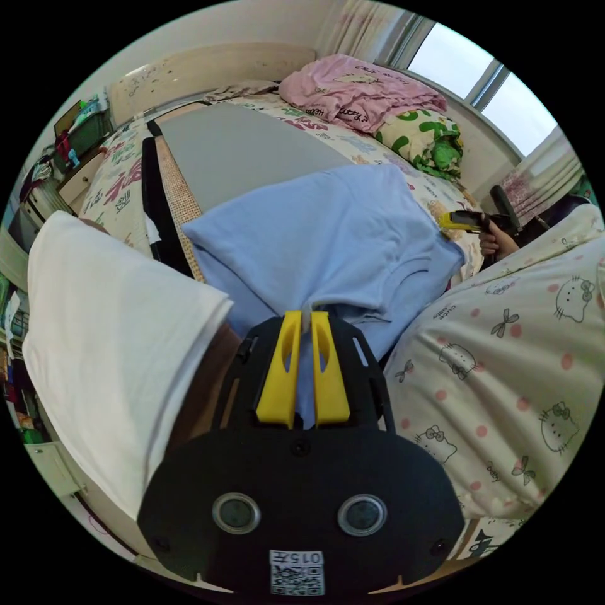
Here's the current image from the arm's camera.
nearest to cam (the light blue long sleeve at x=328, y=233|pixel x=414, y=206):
the light blue long sleeve at x=328, y=233
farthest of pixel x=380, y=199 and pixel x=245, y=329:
pixel x=380, y=199
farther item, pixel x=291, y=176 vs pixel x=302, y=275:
pixel x=291, y=176
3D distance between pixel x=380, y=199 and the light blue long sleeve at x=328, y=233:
9.8 inches
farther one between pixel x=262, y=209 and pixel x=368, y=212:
pixel x=368, y=212
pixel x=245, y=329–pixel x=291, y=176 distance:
16.0 inches
